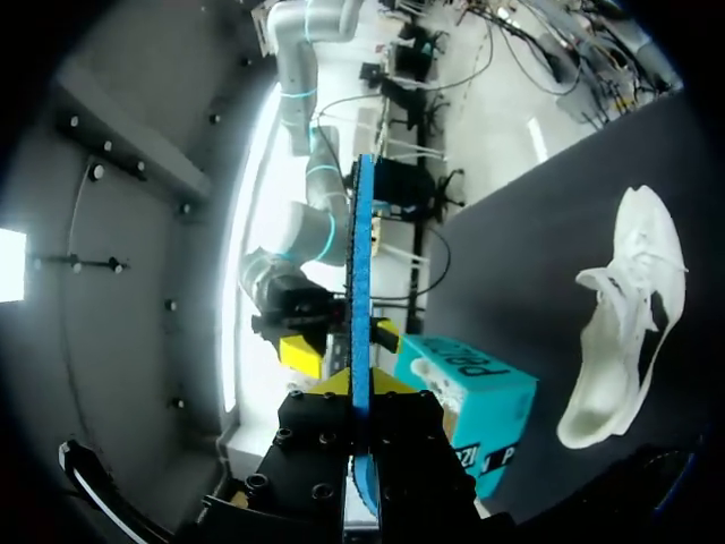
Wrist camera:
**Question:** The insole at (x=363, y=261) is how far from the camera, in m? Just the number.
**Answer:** 0.093

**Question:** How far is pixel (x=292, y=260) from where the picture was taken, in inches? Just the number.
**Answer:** 15.3

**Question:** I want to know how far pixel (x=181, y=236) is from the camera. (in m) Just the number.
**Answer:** 2.484

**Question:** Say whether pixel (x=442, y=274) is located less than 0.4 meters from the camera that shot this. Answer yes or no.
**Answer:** no

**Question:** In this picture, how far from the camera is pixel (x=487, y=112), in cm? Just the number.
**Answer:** 154.9

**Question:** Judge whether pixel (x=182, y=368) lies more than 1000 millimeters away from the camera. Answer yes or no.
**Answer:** yes

